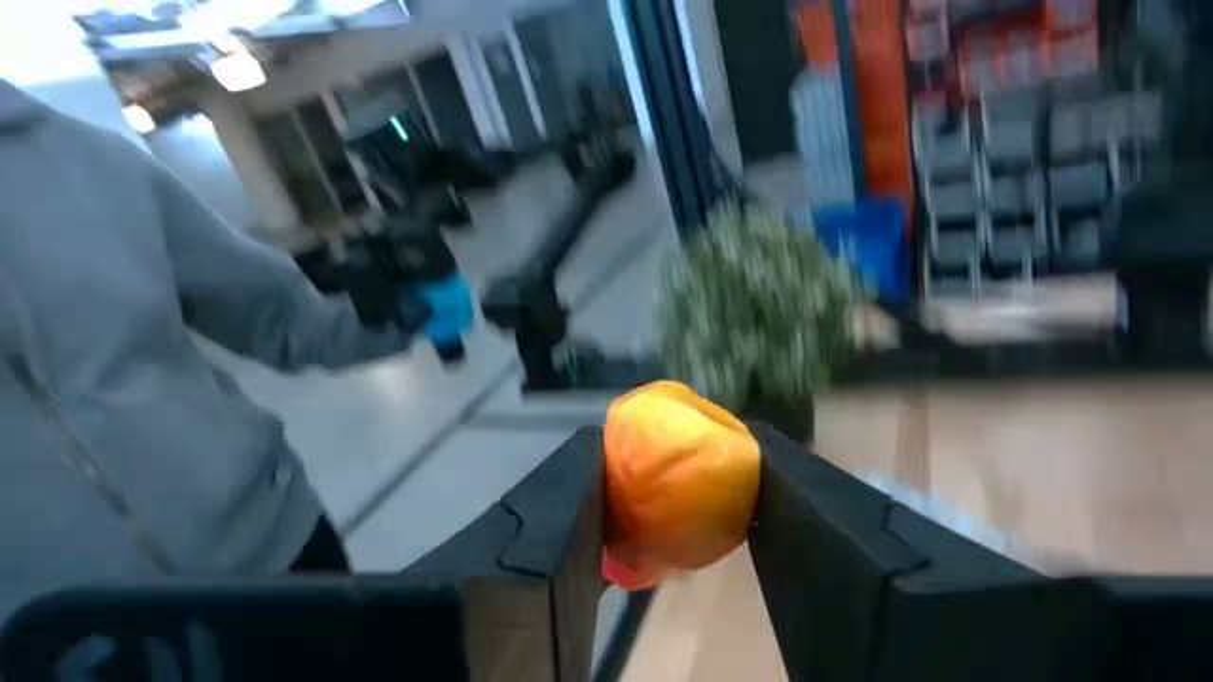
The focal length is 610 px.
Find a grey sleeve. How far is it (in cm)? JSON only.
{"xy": [254, 305], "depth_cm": 56.8}
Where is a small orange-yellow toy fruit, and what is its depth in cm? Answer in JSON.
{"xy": [679, 448], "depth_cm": 8.9}
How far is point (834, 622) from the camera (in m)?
0.07
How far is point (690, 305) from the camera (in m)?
0.46
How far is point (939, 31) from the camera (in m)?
1.97
